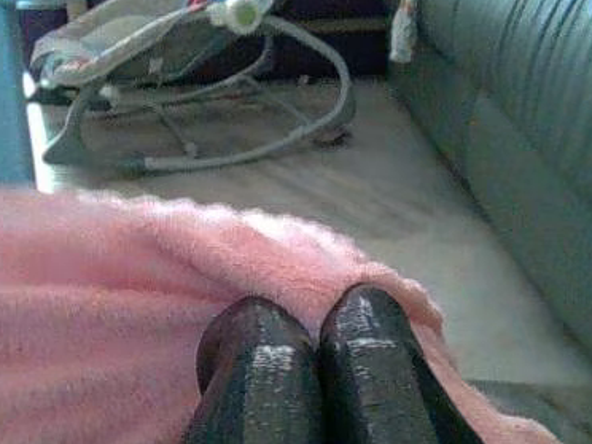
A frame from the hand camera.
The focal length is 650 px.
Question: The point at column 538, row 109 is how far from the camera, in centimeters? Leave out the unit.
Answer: 69.9

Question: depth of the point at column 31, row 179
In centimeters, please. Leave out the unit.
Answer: 37.7

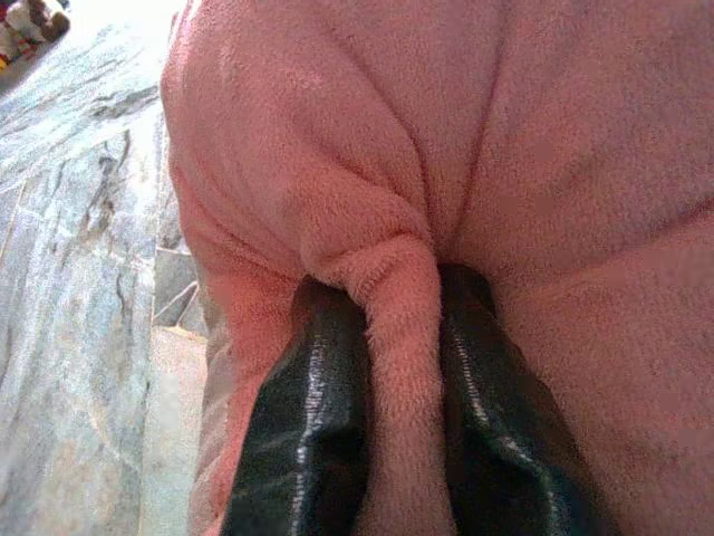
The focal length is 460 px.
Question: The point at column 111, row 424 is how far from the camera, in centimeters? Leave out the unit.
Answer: 52.6

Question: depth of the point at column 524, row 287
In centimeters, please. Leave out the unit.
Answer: 8.5

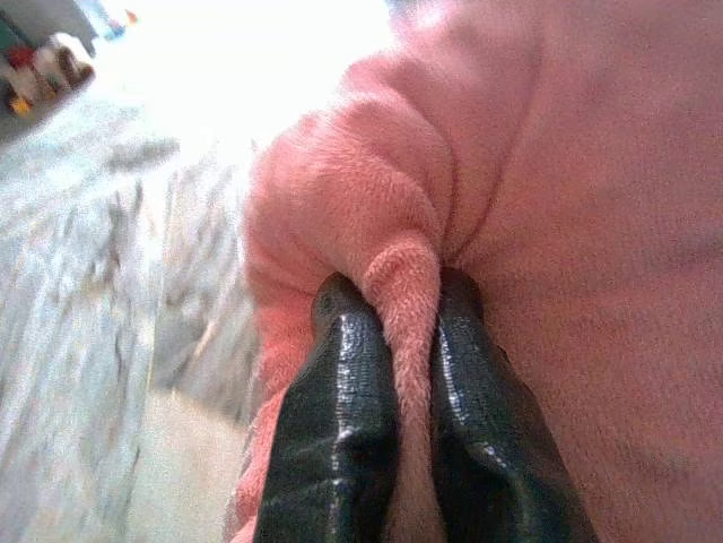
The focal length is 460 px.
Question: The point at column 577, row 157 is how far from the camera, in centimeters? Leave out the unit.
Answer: 9.9

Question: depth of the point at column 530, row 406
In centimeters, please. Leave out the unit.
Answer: 6.1

